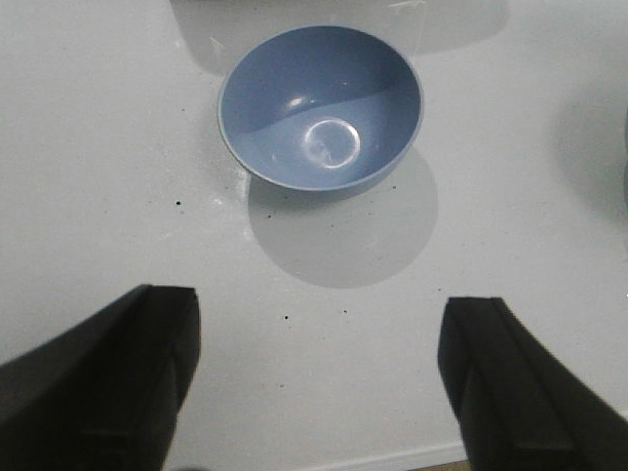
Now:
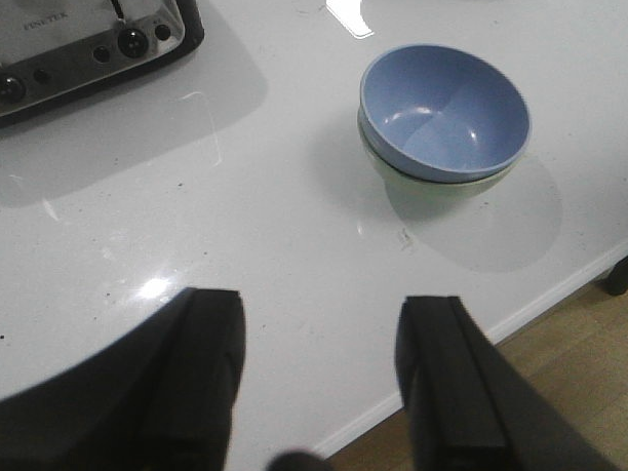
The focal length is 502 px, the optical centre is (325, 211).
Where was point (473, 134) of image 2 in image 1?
out of view
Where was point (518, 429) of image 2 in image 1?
on the gripper
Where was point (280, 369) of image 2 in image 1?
hidden
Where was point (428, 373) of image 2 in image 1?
on the gripper
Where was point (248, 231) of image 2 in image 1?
[444, 178]
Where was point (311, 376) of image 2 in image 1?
hidden
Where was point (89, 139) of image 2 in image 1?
[296, 22]
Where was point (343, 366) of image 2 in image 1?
hidden
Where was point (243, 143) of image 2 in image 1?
[462, 74]
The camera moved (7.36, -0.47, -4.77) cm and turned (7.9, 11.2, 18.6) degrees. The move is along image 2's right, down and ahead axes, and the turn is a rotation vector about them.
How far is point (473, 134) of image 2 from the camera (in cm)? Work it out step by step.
Same point in image 1: out of view, so can't triangulate
Depth ~ 43.6 cm
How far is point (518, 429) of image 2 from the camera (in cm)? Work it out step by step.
Same point in image 1: it moves with the camera, so can't triangulate
Depth ~ 7.5 cm
